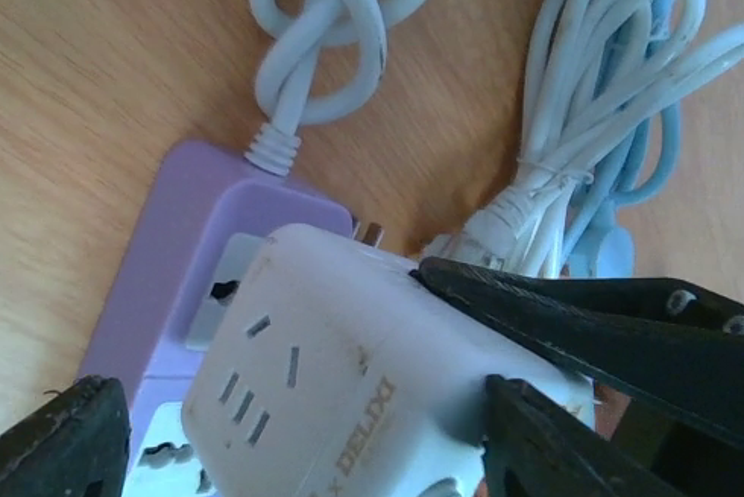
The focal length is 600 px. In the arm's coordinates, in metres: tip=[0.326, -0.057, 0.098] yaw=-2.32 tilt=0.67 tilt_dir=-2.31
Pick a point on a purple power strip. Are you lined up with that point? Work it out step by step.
Purple power strip: pixel (210, 196)
Where the gripper would land if lowered straight down: (103, 213)
Gap right in the picture ≈ 0.016 m
Gap up in the picture ≈ 0.011 m
Picture right, in the arm's axes = (cos(yaw), sin(yaw)) = (cos(-2.32), sin(-2.32)) = (-0.681, -0.732)
Picture up, in the arm's axes = (-sin(yaw), cos(yaw)) = (0.732, -0.681)
Move = gap right × picture right + gap up × picture up = 0.016 × (-0.681, -0.732) + 0.011 × (0.732, -0.681) = (-0.003, -0.019) m
Target = tip + move = (0.326, -0.057) + (-0.003, -0.019) = (0.323, -0.076) m
Distance to move = √((-0.003)² + (-0.019)²) = 0.019 m
Lined up (within 0.02 m)? 0.019 < 0.02, so yes
